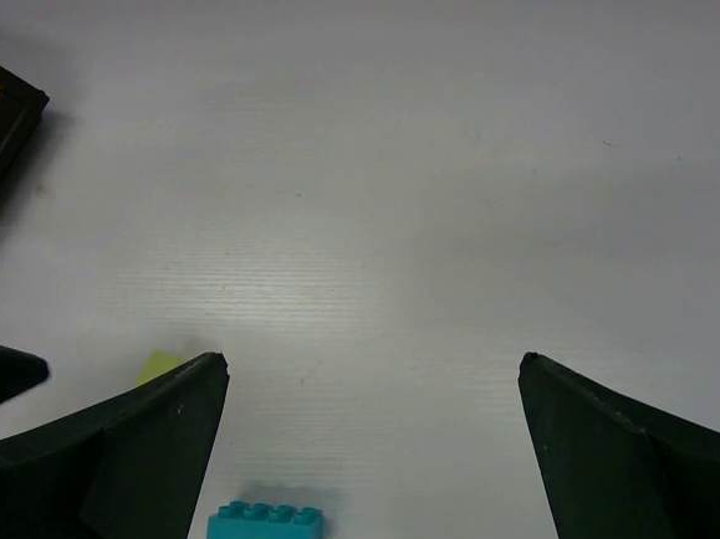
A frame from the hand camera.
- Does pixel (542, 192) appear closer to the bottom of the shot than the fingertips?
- No.
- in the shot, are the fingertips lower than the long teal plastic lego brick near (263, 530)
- No.
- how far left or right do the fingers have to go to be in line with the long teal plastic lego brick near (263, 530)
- Left by 6.2 cm.
